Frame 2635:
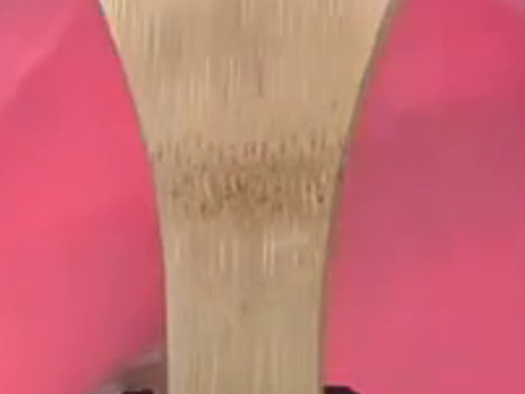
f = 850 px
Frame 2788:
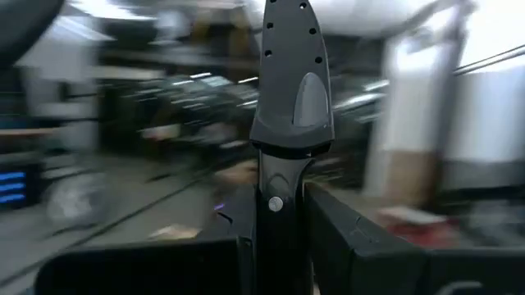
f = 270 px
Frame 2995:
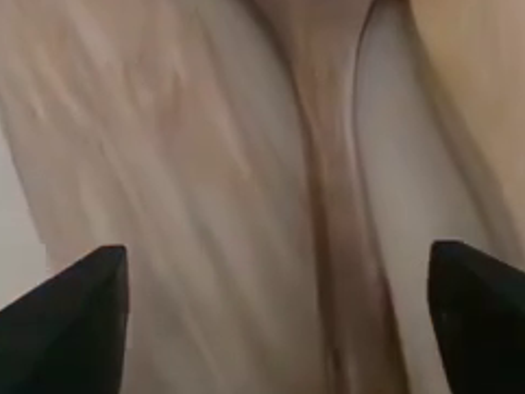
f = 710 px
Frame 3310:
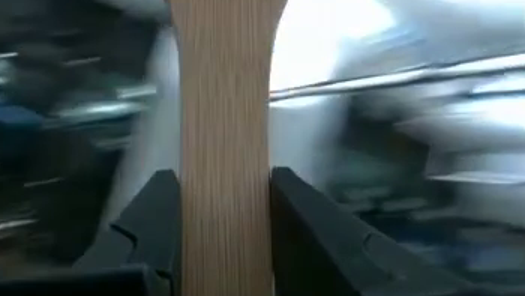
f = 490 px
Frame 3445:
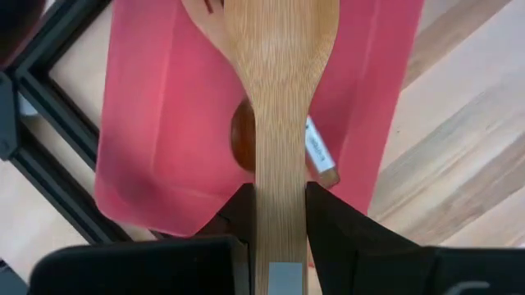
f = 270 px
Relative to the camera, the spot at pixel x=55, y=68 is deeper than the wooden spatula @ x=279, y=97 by 124 mm.
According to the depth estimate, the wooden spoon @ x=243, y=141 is 220 mm from the camera.
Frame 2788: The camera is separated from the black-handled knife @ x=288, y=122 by 111 mm.
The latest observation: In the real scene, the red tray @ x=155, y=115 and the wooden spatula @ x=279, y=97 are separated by 155 mm, point to point.
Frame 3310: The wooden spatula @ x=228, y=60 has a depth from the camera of 111 mm.
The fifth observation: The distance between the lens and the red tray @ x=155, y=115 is 235 mm.
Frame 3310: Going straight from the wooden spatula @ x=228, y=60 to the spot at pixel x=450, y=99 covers 3377 mm.
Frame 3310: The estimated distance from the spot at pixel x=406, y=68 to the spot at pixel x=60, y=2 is 2400 mm.
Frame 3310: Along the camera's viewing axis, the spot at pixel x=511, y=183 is 3262 mm out.
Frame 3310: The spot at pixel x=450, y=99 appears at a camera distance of 3257 mm.
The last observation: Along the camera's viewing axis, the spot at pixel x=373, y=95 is 225 mm out.
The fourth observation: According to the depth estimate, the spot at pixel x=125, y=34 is 3368 mm from the camera.
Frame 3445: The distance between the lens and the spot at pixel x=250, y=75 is 122 mm.
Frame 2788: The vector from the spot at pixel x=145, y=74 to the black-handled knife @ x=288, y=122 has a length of 4840 mm.
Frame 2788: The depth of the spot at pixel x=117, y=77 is 4374 mm.
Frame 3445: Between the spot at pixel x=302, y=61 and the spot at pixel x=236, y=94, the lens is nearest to the spot at pixel x=302, y=61.
